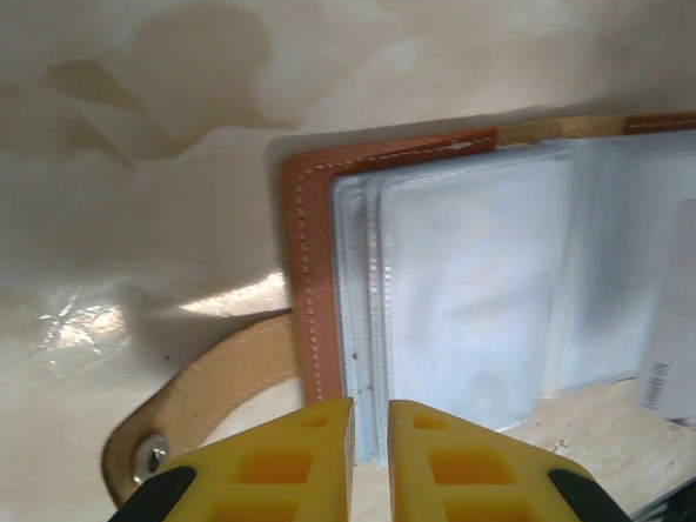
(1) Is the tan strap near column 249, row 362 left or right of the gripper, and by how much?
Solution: left 3.2 cm
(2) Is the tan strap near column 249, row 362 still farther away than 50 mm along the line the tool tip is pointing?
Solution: no
